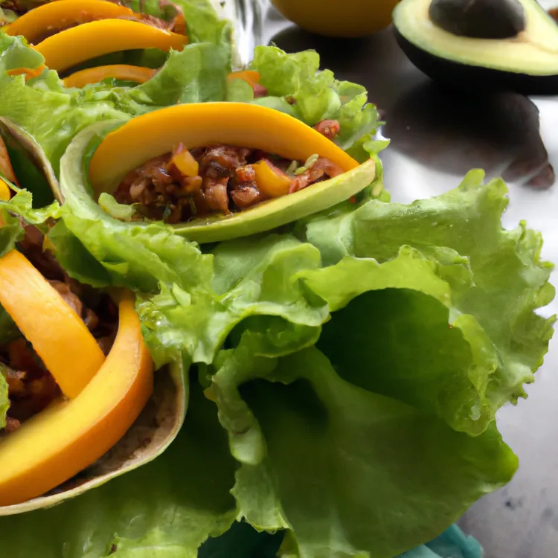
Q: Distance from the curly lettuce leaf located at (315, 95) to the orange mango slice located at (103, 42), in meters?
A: 0.112 m
